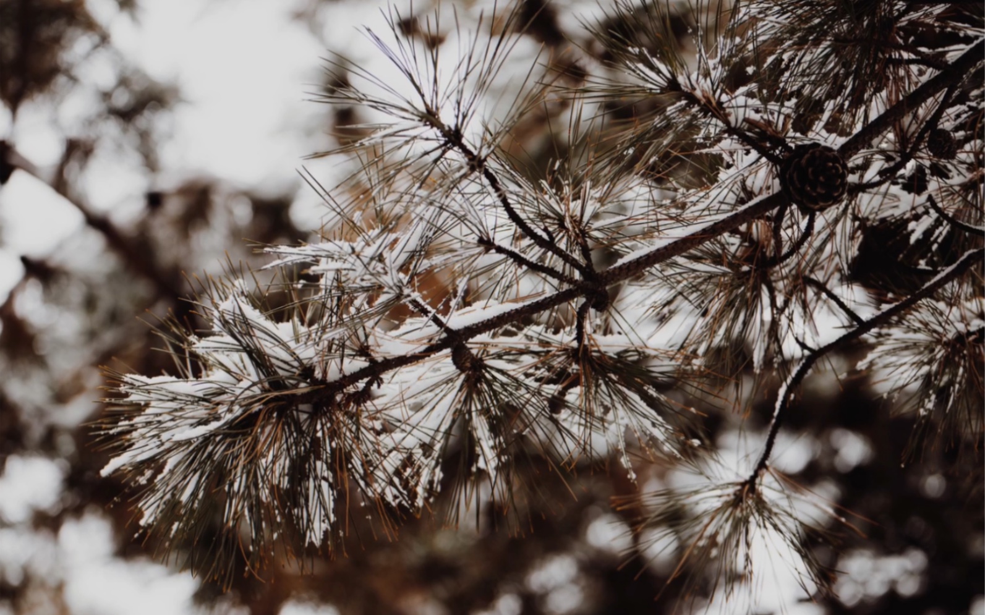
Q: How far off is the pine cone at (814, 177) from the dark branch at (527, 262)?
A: 211 mm
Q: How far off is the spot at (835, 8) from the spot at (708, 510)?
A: 467 mm
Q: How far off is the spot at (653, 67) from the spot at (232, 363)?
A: 398 mm
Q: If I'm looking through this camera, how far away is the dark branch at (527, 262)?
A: Looks like 548 mm.
